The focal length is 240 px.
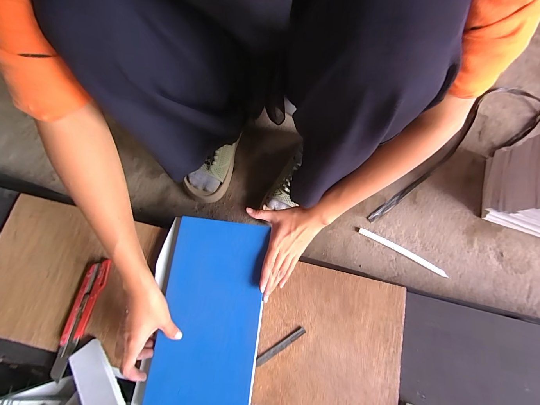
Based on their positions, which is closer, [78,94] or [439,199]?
[78,94]

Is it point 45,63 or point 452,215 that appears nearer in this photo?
point 45,63

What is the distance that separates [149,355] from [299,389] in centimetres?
23.4

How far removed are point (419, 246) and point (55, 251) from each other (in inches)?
27.36

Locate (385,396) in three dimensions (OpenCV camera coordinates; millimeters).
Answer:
(178, 298, 371)

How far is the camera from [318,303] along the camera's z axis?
40.7cm

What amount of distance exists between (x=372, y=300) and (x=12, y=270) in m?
0.605

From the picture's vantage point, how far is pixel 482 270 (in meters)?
0.502

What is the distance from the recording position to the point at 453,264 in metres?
0.504

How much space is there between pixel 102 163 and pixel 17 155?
0.494 meters

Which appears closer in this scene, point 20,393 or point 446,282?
point 20,393

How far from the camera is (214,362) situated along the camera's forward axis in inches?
14.01

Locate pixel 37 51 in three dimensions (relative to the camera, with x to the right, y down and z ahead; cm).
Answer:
(-18.9, -12.3, 19.7)

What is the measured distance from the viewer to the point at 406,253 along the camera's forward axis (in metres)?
0.510

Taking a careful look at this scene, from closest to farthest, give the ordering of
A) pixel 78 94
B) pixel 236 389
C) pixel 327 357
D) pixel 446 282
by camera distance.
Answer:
pixel 78 94, pixel 236 389, pixel 327 357, pixel 446 282

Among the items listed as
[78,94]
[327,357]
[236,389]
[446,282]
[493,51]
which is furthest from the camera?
[446,282]

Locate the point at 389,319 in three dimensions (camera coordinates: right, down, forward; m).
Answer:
(0.198, 0.194, 0.399)

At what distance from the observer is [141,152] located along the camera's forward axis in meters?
0.537

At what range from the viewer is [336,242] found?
0.520m

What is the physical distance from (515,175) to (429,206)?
0.510 ft

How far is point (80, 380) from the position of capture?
1.142 ft

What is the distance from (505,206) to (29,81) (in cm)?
73.3

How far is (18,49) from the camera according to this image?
0.192m
